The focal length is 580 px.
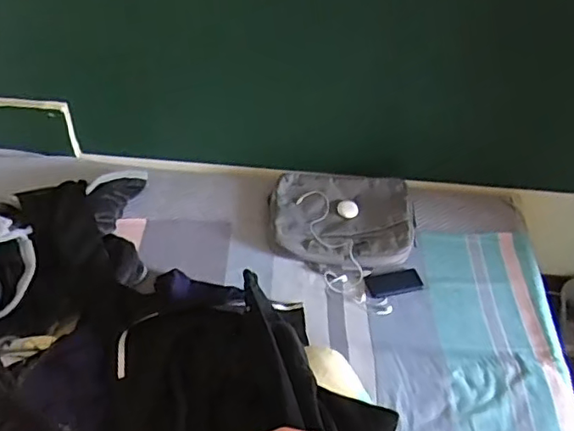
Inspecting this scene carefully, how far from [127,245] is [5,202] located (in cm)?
35.9

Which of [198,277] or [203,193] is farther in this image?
[203,193]

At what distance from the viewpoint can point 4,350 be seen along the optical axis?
130.9 cm

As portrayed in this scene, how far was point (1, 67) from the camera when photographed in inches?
72.03

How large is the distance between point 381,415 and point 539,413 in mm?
539

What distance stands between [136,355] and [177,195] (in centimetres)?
74.6

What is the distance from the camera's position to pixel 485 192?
1946 mm

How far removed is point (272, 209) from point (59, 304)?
67.8 centimetres

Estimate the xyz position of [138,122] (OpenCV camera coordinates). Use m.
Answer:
(-0.552, -0.345, 2.172)

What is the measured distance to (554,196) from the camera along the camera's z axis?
7.157 ft

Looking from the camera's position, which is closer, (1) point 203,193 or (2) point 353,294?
(2) point 353,294

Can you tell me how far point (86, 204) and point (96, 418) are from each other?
753mm

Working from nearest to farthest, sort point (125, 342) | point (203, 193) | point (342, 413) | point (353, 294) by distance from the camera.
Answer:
point (342, 413) < point (125, 342) < point (353, 294) < point (203, 193)

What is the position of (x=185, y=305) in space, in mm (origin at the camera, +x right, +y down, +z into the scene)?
(-244, 217, 1401)

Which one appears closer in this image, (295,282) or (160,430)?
(160,430)

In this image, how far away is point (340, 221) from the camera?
5.974 ft

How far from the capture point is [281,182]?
6.267 feet

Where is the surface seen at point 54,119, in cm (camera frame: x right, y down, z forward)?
(-75.5, -31.3, 189.8)

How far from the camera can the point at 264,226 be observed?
5.815ft

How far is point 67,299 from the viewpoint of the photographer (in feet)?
4.568

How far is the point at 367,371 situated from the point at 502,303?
47.4cm

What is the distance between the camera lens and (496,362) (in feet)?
4.774

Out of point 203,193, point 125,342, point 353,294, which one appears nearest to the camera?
point 125,342
